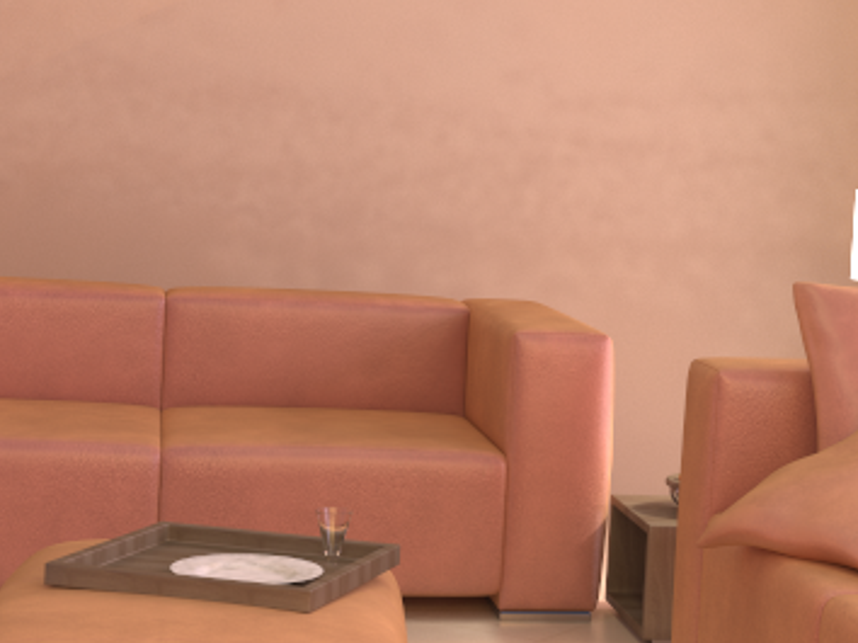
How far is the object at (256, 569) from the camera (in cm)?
342.6
